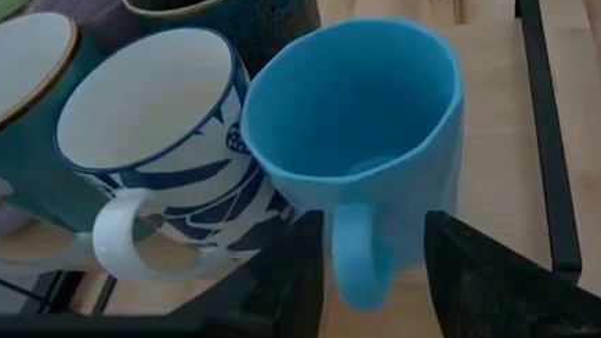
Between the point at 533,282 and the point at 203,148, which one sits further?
the point at 203,148

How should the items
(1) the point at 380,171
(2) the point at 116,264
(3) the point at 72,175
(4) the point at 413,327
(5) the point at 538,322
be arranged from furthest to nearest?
(4) the point at 413,327
(3) the point at 72,175
(2) the point at 116,264
(1) the point at 380,171
(5) the point at 538,322

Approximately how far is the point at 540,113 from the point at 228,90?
15.4 cm

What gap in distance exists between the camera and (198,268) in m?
0.24

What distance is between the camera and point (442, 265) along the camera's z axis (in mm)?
90

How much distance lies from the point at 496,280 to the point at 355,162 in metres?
0.17

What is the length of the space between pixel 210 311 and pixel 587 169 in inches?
16.10

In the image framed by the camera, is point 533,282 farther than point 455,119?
No

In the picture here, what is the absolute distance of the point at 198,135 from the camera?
17.5cm

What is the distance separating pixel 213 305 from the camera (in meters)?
0.06

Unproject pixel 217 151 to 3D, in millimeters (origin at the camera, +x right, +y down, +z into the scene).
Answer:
(-33, -7, 185)

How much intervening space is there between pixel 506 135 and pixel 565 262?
99 mm

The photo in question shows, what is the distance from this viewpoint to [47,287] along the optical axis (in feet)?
1.47

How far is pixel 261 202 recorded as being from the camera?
0.22m

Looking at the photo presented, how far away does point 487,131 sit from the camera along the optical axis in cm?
25.6

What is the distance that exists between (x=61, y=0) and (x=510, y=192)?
298 mm

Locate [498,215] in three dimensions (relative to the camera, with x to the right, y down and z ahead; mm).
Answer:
(103, 24, 224)

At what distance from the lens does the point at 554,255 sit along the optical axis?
6.79 inches

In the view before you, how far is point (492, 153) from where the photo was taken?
24.6 centimetres

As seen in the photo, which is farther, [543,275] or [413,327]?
[413,327]

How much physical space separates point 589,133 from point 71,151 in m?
0.41

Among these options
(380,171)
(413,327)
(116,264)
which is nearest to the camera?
(380,171)

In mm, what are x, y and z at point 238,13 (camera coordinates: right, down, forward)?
(-30, -75, 217)
